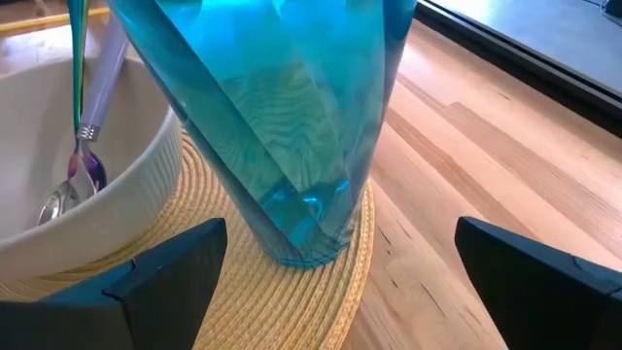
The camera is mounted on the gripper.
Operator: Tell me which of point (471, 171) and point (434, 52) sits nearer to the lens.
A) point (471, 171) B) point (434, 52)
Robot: A
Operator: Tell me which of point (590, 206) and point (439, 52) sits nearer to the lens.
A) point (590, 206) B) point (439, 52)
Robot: A
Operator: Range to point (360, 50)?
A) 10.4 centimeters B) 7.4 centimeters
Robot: B
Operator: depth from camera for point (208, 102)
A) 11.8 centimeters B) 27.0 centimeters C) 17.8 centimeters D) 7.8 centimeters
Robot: D
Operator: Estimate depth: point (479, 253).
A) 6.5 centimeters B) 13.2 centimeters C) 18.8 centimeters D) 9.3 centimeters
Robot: D
